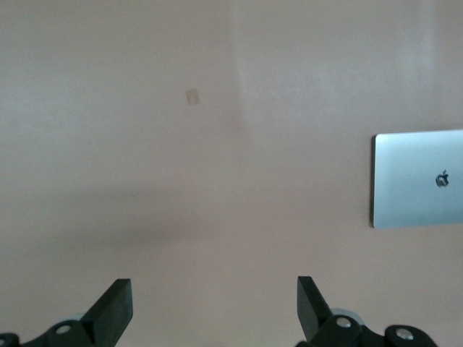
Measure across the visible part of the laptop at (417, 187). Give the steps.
Real size ≈ 20.9 cm
Edges: (417, 132), (417, 225)
Apparent size = 225 - 132 = 93 px
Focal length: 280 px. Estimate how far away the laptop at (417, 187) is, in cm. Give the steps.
Depth = focal length * real size / apparent size = 280 * 20.9 / 93 = 62.9 cm
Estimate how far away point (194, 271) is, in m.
0.632
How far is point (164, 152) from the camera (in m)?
0.585
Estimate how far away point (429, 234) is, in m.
0.642
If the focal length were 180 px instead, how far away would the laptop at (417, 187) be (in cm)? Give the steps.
Depth = focal length * real size / apparent size = 180 * 20.9 / 93 = 40.5 cm
